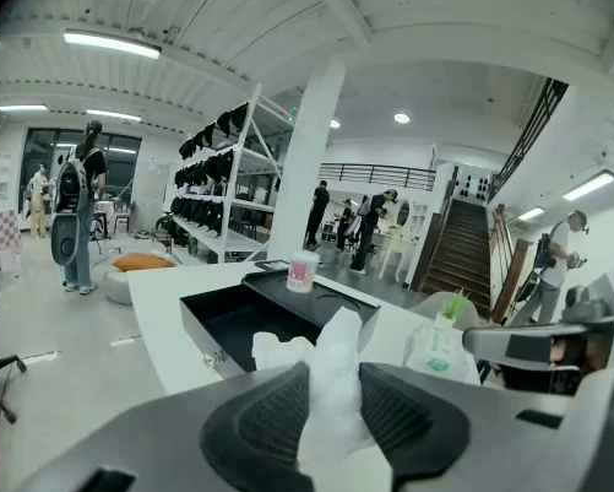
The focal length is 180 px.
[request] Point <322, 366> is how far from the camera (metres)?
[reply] about 0.087 m
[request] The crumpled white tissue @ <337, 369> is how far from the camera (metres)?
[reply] about 0.085 m
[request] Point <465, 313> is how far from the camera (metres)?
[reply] about 0.723 m
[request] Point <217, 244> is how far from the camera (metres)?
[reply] about 1.630 m
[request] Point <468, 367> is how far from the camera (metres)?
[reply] about 0.248 m
